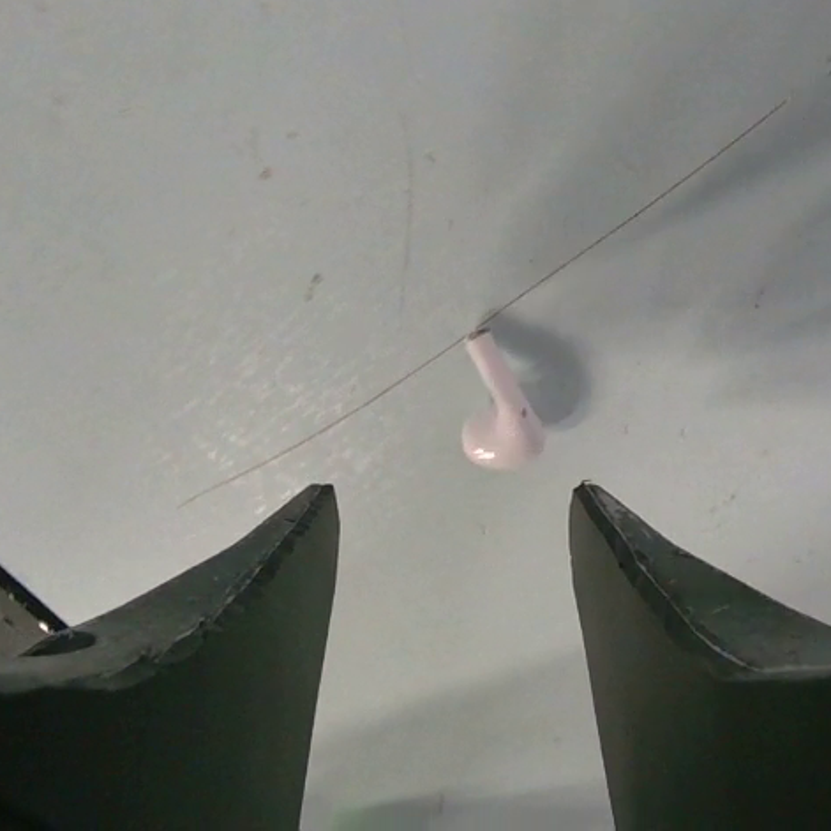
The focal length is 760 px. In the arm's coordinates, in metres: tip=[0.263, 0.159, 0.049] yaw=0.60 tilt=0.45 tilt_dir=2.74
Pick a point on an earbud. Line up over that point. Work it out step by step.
Earbud: at (498, 433)
Where the gripper would land: (488, 420)
Offset right in the image ~ 0.002 m
Offset up in the image ~ -0.003 m
Image right, in the arm's axes = (cos(yaw), sin(yaw)) = (cos(0.60), sin(0.60)) = (0.825, 0.565)
Image up, in the arm's axes = (-sin(yaw), cos(yaw)) = (-0.565, 0.825)
Move = offset right * image right + offset up * image up = 0.002 * (0.825, 0.565) + (-0.003) * (-0.565, 0.825) = (0.003, -0.001) m
Goal = tip + move = (0.263, 0.159) + (0.003, -0.001) = (0.266, 0.158) m
Length of the move = sqrt(0.003**2 + (-0.001)**2) = 0.003 m
Lined up to begin with (within 0.02 m)? 0.003 < 0.02, so yes
